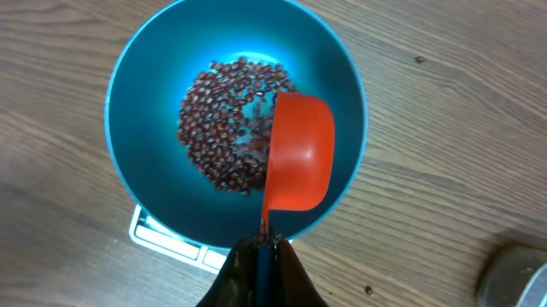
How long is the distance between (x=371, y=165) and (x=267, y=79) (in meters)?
0.14

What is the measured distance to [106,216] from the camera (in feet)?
0.94

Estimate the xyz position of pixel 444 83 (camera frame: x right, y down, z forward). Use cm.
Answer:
(17.1, -6.8, 27.1)

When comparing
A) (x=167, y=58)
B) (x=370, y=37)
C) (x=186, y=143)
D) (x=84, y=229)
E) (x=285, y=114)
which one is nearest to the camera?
(x=285, y=114)

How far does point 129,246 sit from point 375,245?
25.7 centimetres

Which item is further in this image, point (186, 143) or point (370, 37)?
point (370, 37)

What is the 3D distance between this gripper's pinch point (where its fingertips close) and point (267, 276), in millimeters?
21

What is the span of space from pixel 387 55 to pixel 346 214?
0.16 meters

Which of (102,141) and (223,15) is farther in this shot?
(102,141)

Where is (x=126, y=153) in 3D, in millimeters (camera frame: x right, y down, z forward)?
(-98, 1, 188)

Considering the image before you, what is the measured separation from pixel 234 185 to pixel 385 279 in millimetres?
191

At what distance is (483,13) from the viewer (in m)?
0.27

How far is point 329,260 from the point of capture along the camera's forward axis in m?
0.29

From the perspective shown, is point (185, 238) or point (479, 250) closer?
point (185, 238)

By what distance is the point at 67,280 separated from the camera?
294mm

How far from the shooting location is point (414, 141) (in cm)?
27.6

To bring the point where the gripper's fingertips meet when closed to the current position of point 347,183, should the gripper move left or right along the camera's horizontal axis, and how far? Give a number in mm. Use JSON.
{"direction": "right", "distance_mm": 49}

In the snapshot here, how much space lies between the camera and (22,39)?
272mm

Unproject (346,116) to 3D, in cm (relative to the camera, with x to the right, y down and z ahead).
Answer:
(5.2, -2.5, 19.3)

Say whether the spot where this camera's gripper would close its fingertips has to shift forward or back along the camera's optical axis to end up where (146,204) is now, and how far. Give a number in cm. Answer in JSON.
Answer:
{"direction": "forward", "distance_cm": 8.9}

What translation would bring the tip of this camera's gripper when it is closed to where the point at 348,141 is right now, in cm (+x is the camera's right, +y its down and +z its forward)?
(5.3, -4.3, 9.7)

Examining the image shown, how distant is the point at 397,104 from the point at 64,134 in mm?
336

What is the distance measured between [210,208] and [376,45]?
21.7 cm

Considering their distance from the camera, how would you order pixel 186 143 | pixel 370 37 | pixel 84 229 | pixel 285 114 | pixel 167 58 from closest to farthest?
pixel 285 114 < pixel 167 58 < pixel 186 143 < pixel 370 37 < pixel 84 229

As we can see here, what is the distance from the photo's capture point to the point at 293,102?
13.1cm

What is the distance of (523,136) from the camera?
0.899ft

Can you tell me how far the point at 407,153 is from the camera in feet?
0.91
